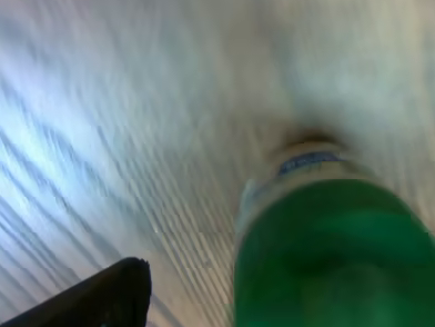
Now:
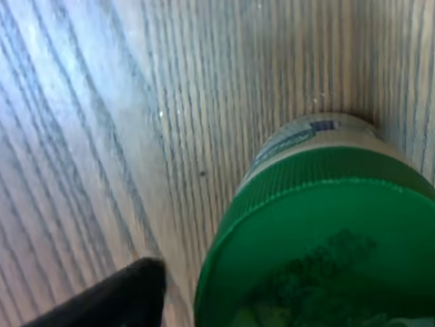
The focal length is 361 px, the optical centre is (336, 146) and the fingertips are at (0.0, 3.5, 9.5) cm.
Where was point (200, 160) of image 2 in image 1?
[201, 253]
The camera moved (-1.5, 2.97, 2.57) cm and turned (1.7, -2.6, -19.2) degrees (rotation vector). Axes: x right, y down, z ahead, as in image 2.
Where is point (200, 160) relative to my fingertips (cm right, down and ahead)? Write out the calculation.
Same point in image 1: (201, 253)
Lens distortion: small
With the camera's turn undone = (201, 253) rotated by (-1.7, 2.6, 19.2) degrees = (189, 215)
Parallax in y = 215 - 160 = 55 px
Pixels from centre = 215 - 146 = 69 px
Depth = (focal length * move down - pixels from centre * move ahead) / parallax = (361 * 2.97 - 69 * 2.57) / 55 = (1072.17 - 177.33) / 55 = 894.84 / 55 = 16.3 cm
Right of the camera = (x - centre x) * depth / focal length = (200 - 336) * 16.3 / 361 = -6.1 cm
Down from the camera = (y - centre y) * depth / focal length = (160 - 146) * 16.3 / 361 = 0.6 cm
Offset = (right, down, depth) - fingertips = (-6.1, 0.6, 16.3) - (0.0, 3.5, 9.5) = (-6.1, -2.9, 6.8) cm
Would the fingertips close on that exact spot? no
